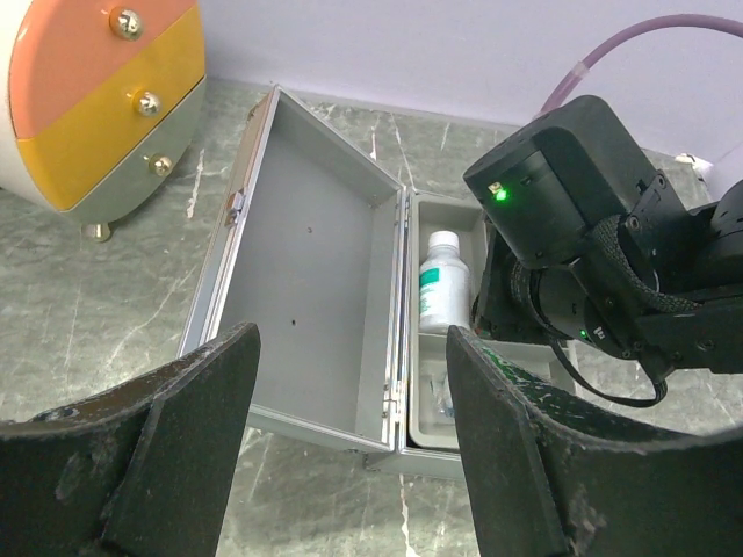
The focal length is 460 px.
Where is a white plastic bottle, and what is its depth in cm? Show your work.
Location: (445, 273)
Opposite edges: (420, 282), (469, 282)
Size in the image = 469 - 420 = 49 px
Actual size ~ 4.6 cm
Distance from the camera = focal length * actual size / size in the image = 460 * 4.6 / 49 = 43.2 cm
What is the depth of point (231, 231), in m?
0.28
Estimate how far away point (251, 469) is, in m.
0.41
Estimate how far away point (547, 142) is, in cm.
19.3
